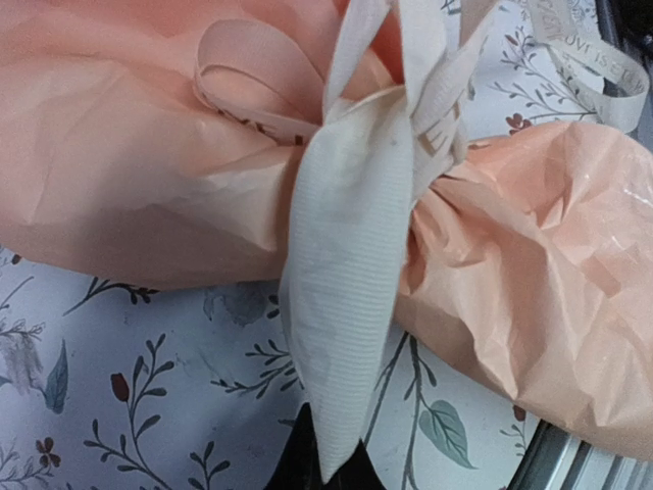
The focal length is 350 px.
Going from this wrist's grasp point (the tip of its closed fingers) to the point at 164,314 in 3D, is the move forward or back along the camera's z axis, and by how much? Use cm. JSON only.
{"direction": "forward", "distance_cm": 2.5}

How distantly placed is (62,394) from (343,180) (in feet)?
0.457

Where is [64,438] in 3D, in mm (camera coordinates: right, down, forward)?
(-106, 81, 99)

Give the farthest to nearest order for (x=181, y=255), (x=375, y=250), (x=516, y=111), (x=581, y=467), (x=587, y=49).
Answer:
(x=587, y=49) → (x=516, y=111) → (x=581, y=467) → (x=181, y=255) → (x=375, y=250)

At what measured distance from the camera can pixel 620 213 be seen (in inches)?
3.57

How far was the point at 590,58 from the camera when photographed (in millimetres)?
186

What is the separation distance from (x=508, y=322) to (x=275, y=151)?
0.070m

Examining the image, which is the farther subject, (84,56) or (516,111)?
(516,111)

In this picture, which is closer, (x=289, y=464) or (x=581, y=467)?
(x=289, y=464)

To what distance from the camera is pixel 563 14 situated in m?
0.204

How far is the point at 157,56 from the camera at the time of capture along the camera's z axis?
101 mm

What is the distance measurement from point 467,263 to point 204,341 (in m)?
0.091

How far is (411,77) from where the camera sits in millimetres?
64

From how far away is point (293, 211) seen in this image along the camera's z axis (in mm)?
65

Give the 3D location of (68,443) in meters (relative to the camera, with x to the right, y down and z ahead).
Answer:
(-0.104, 0.083, 0.099)

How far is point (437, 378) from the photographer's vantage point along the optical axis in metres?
0.116

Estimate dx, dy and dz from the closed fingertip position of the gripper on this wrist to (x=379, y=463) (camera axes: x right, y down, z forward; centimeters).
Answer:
(1.9, 2.7, 1.1)

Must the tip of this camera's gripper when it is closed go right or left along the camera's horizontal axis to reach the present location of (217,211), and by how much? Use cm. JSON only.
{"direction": "left", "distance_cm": 2.3}

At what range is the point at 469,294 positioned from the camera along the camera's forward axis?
7.8cm

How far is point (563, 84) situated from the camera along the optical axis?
171mm

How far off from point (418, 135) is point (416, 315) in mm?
44

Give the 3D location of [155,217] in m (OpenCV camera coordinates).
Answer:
(-0.039, -0.005, 0.074)

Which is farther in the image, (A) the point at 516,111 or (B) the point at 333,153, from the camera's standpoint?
(A) the point at 516,111

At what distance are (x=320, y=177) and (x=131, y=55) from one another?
0.306 ft

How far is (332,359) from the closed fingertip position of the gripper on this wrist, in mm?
42

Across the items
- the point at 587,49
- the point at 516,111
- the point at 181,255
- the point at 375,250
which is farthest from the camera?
the point at 587,49
